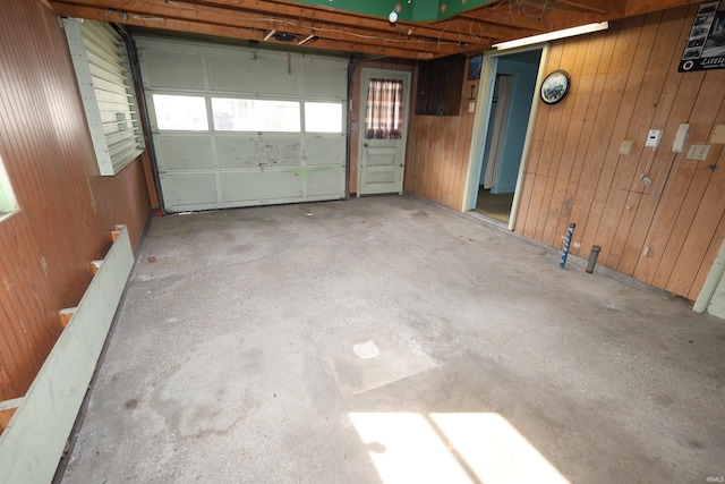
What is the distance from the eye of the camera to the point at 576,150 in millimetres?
3586

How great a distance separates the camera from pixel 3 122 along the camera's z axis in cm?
145

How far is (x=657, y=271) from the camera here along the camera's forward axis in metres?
3.05

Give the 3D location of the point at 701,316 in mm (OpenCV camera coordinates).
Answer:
(2856, 629, 2730)

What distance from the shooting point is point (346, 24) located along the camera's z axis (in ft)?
10.3

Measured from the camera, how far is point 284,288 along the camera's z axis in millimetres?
3000

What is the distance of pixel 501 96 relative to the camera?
658 centimetres

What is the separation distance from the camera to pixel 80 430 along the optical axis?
1.61 meters

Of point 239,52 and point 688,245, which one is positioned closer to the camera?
point 688,245

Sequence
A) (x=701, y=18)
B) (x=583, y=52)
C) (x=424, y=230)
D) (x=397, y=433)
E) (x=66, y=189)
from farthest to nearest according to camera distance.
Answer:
(x=424, y=230)
(x=583, y=52)
(x=701, y=18)
(x=66, y=189)
(x=397, y=433)

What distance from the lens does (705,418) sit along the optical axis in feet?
5.85

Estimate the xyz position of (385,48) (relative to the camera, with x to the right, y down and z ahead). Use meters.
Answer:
(0.30, -2.52, 4.22)

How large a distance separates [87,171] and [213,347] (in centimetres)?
165

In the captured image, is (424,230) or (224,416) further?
(424,230)

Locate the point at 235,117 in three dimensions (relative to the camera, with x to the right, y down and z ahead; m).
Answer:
(-1.98, -1.93, 5.03)

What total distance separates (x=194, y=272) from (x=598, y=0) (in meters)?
4.19

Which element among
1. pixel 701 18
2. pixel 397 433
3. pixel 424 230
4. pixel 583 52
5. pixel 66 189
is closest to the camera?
pixel 397 433

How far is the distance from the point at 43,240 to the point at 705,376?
394 cm

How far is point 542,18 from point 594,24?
495 millimetres

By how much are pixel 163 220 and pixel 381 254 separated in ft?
10.9

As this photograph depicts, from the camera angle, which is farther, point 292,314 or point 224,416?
point 292,314

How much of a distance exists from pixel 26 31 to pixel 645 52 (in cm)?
461

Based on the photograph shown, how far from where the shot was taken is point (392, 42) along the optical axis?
388cm
